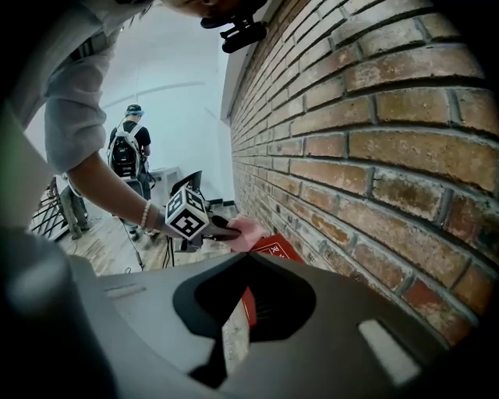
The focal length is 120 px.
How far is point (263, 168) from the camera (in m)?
0.59
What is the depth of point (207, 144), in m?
1.75
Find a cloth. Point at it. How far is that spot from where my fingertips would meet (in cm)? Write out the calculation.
Where the fingertips would meet: at (242, 250), depth ~ 10.7 cm
Cloth: at (252, 231), depth ~ 33.8 cm
Forward = object depth - fingertip depth = 33.8 - 10.7 = 23.1 cm
Right of the fingertips ~ 1.4 cm
Down from the fingertips ~ 5.5 cm
Straight-line distance = sqrt(forward**2 + right**2 + down**2) = sqrt(23.1**2 + 1.4**2 + 5.5**2) = 23.8 cm
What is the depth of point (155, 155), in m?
1.62
